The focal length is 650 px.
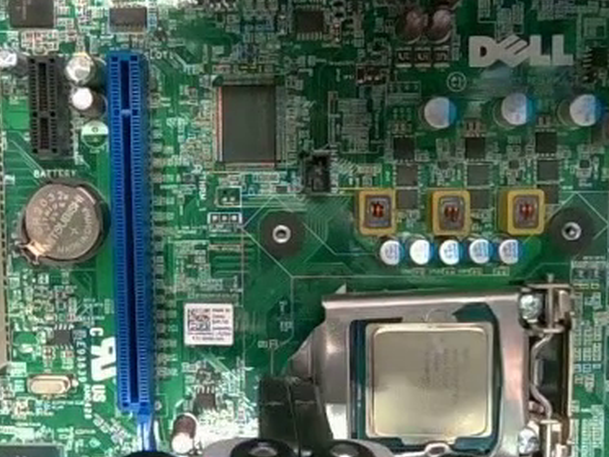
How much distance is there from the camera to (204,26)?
0.542 ft

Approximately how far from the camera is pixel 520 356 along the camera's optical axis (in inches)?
6.80

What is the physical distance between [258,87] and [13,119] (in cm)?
6.6

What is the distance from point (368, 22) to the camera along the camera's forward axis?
16.6 cm

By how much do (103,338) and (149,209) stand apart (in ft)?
0.124

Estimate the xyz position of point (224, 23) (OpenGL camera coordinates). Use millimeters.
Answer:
(-21, 53, -165)

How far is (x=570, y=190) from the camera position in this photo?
0.568 ft

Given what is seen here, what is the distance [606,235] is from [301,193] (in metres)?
0.081

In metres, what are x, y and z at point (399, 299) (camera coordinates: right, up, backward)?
(0.024, -0.018, -0.169)

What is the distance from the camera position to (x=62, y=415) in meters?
0.174

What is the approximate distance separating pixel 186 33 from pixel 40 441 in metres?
0.118

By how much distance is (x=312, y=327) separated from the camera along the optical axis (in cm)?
17.4

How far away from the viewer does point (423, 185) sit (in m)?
0.171

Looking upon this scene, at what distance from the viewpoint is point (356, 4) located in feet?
0.544
